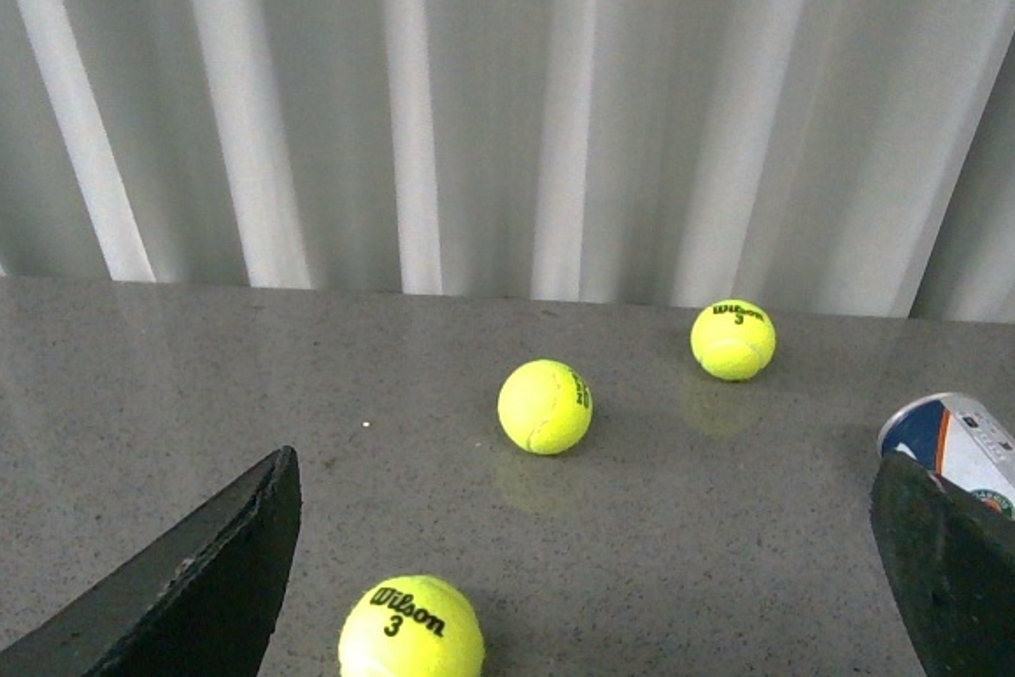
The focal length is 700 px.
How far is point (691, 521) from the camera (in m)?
0.462
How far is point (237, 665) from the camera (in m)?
0.082
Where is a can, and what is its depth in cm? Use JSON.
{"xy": [947, 430], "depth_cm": 38.4}
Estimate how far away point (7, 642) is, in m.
0.361
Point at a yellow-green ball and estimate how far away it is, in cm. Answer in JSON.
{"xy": [409, 644], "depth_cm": 30.8}
